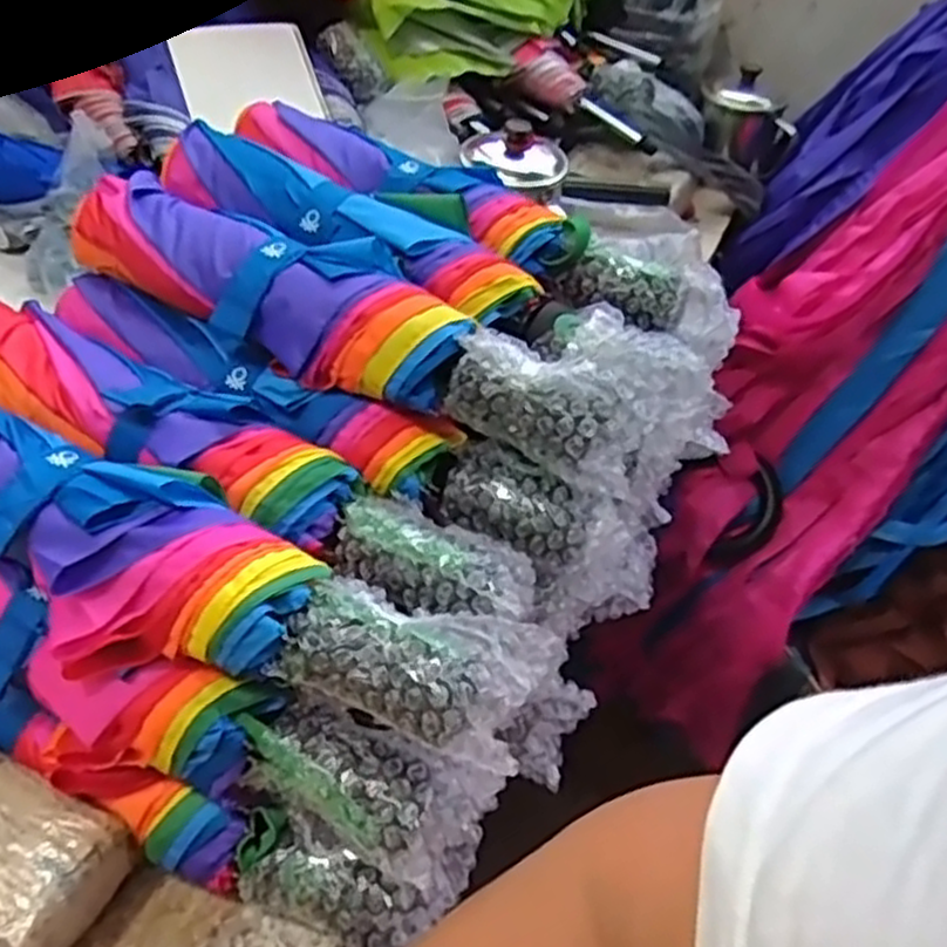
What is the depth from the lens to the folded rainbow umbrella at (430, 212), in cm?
44.0
